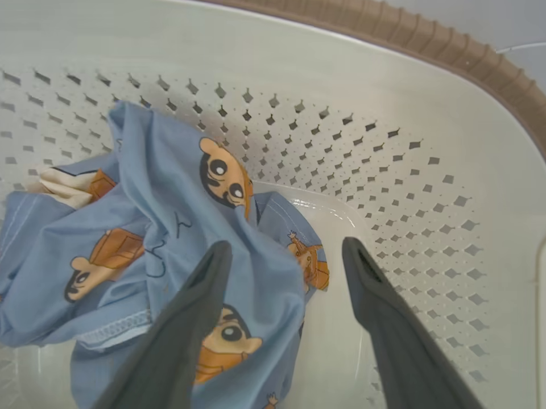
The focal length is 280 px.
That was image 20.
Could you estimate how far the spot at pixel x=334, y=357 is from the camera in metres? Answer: 0.211
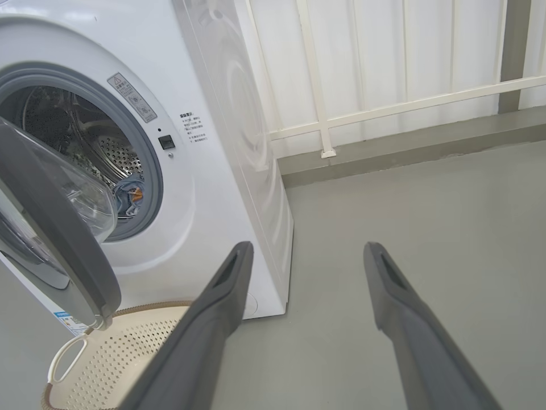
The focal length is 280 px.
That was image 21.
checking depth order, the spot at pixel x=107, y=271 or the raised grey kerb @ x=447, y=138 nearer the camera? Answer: spot at pixel x=107, y=271
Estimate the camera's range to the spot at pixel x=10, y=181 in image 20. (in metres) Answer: 0.172
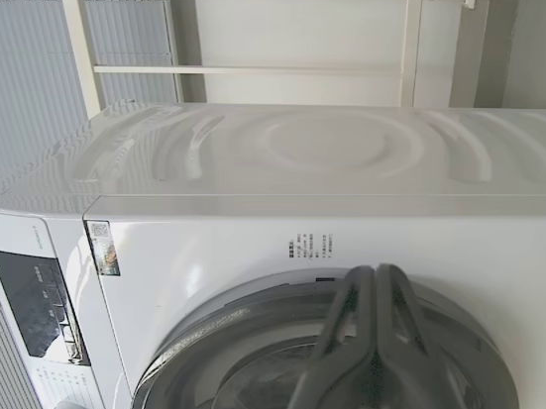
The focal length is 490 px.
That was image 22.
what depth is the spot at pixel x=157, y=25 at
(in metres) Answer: 1.214
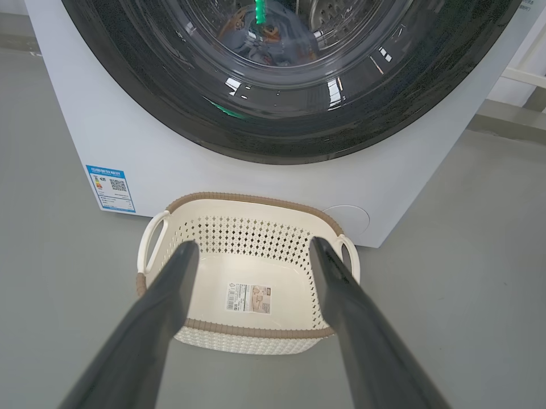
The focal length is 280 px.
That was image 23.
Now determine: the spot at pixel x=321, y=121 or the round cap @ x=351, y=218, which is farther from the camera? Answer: round cap @ x=351, y=218
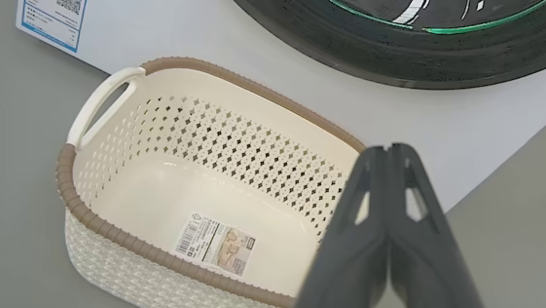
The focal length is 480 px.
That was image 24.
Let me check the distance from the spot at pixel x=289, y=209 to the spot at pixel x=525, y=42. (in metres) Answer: 0.353
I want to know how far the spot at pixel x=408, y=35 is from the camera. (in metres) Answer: 0.435
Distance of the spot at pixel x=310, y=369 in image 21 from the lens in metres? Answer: 0.526
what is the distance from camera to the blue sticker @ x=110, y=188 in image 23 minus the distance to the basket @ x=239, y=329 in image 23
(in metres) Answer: 0.189
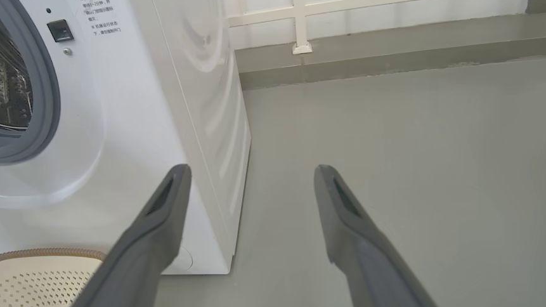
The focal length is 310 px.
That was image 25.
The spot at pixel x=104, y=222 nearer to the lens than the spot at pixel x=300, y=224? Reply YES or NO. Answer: YES.
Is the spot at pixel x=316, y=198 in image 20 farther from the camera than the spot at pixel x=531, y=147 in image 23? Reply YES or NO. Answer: NO.
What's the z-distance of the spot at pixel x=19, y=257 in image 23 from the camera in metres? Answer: 0.461
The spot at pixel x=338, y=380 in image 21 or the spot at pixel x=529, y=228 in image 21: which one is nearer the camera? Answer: spot at pixel x=338, y=380 in image 21
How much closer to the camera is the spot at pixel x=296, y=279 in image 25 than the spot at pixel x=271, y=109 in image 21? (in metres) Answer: 0.669
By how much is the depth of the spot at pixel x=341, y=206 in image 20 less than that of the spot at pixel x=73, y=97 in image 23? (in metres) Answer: 0.170
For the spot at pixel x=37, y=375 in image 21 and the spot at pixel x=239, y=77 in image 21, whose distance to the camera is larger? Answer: spot at pixel x=37, y=375 in image 21
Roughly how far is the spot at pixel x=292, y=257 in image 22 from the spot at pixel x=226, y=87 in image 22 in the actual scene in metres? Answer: 0.891
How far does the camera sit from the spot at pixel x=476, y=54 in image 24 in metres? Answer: 0.423
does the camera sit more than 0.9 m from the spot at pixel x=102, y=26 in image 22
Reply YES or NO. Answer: YES.
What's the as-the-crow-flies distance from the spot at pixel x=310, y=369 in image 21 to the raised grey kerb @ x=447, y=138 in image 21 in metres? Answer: 1.088
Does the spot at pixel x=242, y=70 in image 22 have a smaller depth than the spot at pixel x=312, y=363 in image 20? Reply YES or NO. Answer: NO.
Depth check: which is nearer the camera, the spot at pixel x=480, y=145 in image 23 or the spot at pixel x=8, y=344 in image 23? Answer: spot at pixel x=8, y=344 in image 23
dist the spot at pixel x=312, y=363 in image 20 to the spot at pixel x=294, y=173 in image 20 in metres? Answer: 0.146
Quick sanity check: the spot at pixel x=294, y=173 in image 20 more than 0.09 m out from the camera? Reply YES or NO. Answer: YES.
